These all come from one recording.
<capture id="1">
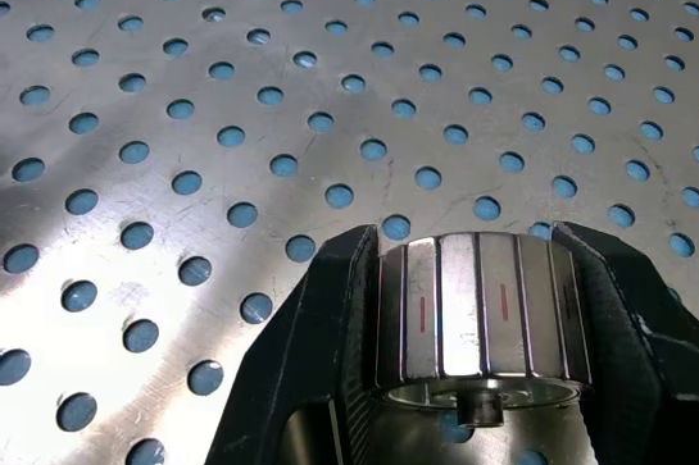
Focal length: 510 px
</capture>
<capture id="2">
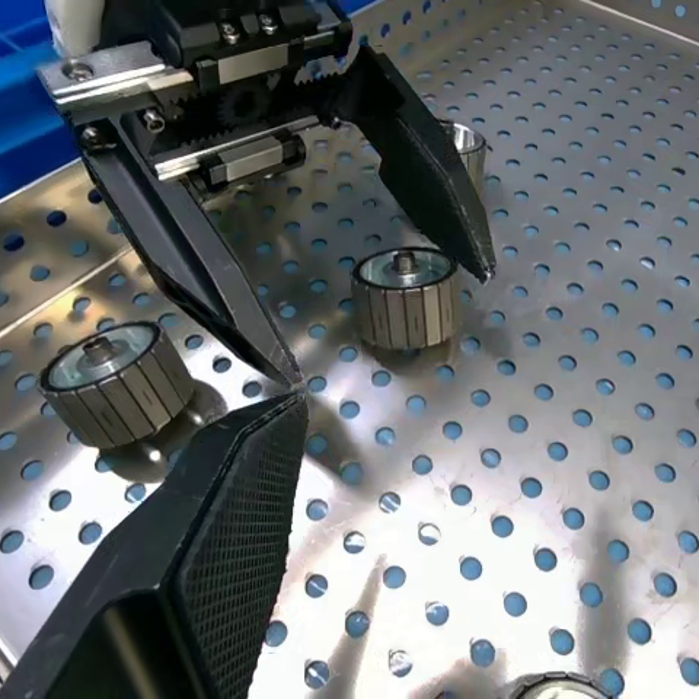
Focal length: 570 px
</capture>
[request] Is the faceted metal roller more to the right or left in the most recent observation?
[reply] left
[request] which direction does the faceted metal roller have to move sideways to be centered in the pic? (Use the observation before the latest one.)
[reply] left
